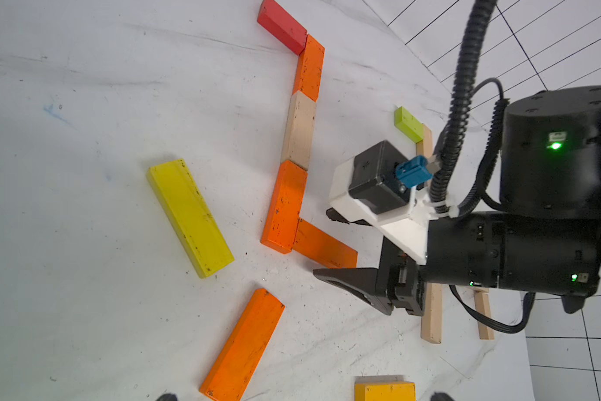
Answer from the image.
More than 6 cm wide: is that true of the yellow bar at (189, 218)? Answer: No.
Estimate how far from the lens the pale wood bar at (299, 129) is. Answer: 324 mm.
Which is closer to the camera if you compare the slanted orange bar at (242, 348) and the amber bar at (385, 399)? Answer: The slanted orange bar.
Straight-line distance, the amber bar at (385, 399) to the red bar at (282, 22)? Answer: 414 mm.
